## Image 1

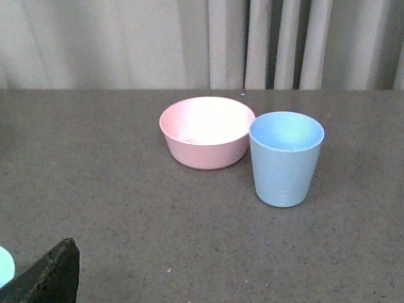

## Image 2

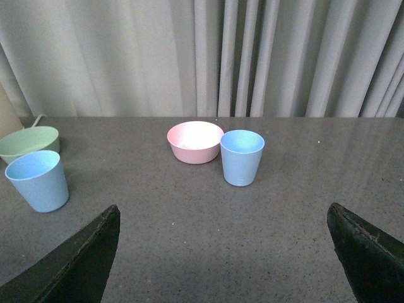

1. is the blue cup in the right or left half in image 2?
left
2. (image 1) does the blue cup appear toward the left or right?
right
